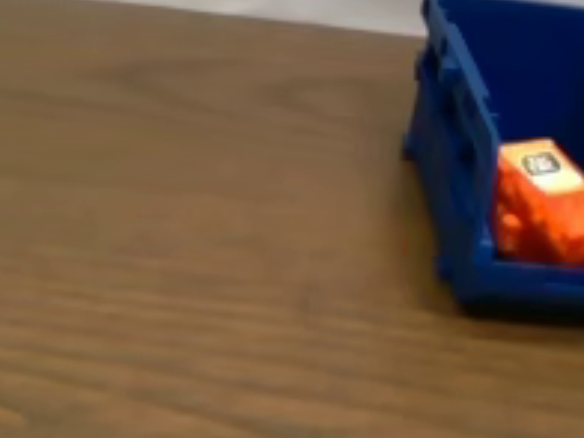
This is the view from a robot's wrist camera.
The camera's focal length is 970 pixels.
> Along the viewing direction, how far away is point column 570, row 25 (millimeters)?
Around 477 millimeters.
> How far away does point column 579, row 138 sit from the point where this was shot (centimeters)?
It's roughly 48.8 centimeters from the lens.
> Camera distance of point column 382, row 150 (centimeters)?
I'd estimate 50.1 centimeters.
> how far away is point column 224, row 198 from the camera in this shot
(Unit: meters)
Somewhere near 0.443 meters.
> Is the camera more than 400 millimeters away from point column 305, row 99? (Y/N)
Y
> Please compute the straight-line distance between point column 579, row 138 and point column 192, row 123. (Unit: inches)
Somewhere around 7.7 inches.
